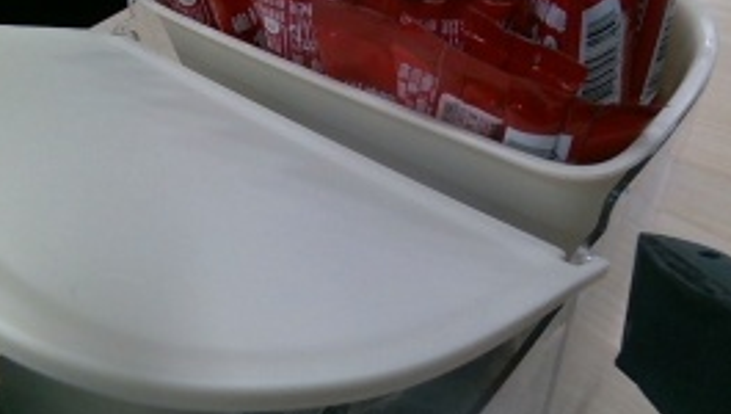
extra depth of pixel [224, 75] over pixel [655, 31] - 3.6 centimeters.
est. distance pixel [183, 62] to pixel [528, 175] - 11.4 centimeters.
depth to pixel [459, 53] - 11.4 centimeters.
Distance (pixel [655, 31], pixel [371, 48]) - 6.0 centimeters.
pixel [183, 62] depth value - 17.8 centimeters.
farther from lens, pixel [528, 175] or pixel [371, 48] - Pixel [371, 48].
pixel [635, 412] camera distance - 20.9 centimeters.
